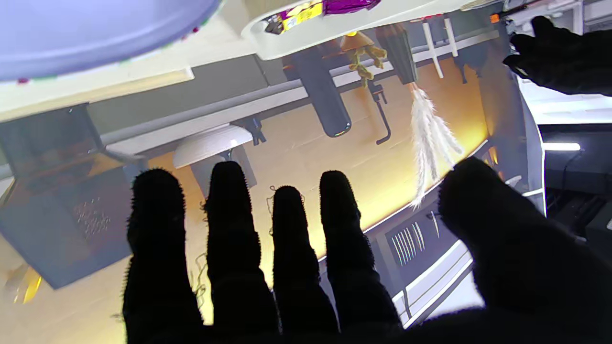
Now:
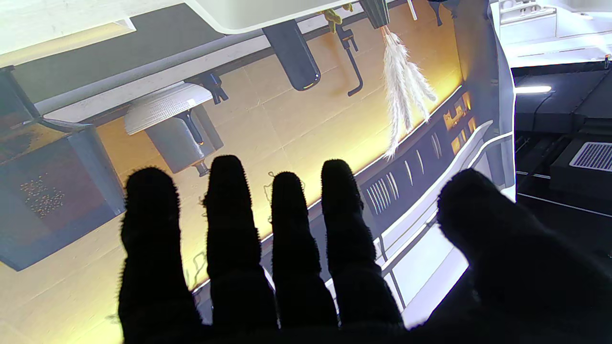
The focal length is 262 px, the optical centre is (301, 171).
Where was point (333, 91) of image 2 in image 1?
[362, 139]
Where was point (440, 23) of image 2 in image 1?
[465, 81]
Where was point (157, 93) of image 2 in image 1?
[204, 132]
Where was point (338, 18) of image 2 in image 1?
[370, 74]
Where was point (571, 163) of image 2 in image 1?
[608, 226]
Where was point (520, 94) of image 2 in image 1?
[549, 151]
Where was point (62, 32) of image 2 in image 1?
[135, 77]
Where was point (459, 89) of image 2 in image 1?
[485, 143]
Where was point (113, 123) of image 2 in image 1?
[163, 156]
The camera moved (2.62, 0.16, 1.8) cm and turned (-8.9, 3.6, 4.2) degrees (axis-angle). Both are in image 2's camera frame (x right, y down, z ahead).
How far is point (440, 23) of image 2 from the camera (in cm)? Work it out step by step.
Match in image 1: (465, 81)
Lens distortion: small
Corrected for the turn = (465, 81) rotated by (8.9, -3.6, -4.2) degrees = (445, 25)
Parallax in x = 445 − 440 = 5 px, too small to triangulate
Depth ≈ 89.4 cm
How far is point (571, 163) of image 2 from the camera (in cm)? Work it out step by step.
Match in image 1: (608, 226)
Lens distortion: too large to triangulate
Depth ≈ 278.1 cm
